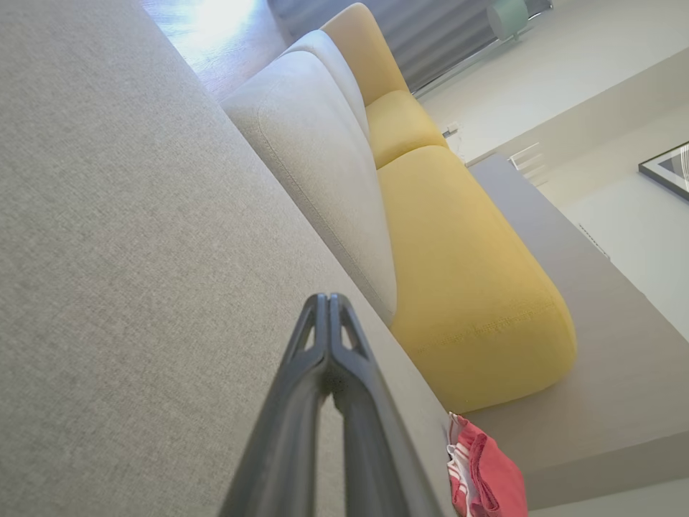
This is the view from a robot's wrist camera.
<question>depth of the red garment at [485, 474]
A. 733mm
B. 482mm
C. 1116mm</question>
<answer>B.</answer>
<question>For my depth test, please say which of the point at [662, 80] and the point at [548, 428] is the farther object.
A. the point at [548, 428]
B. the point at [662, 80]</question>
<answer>B.</answer>
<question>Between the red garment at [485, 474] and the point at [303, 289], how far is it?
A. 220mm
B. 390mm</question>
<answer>B.</answer>
